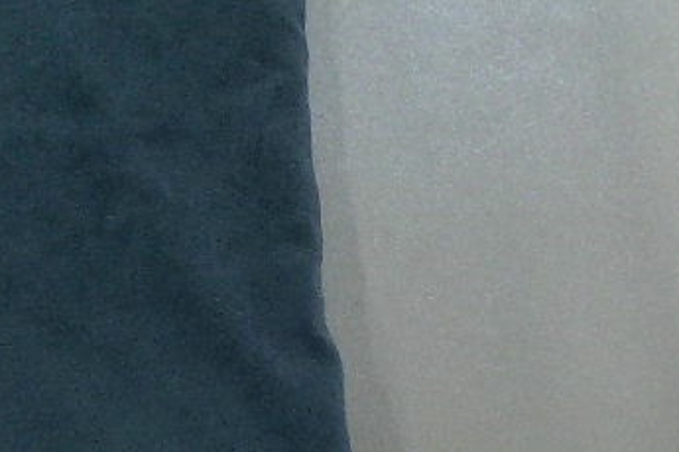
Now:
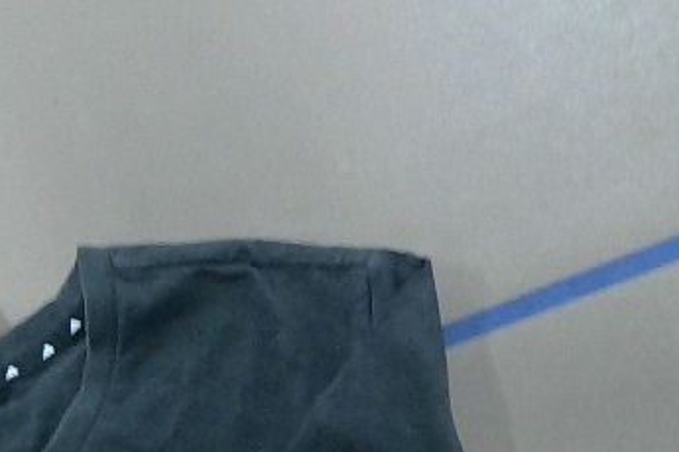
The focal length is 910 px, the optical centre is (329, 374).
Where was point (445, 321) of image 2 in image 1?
out of view
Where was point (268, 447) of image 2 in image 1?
out of view
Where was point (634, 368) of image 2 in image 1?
out of view
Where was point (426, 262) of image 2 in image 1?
out of view
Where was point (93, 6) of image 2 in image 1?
out of view
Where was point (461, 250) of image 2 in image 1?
out of view
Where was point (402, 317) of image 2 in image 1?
out of view
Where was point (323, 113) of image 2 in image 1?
out of view
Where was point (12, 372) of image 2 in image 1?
out of view
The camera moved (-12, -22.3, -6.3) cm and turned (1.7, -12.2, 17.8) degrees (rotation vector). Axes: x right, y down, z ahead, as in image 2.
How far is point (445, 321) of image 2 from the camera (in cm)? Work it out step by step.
Match in image 1: out of view, so can't triangulate
Depth by eye ≈ 38.8 cm
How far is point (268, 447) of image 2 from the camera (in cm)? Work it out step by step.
Match in image 1: out of view, so can't triangulate
Depth by eye ≈ 38.8 cm
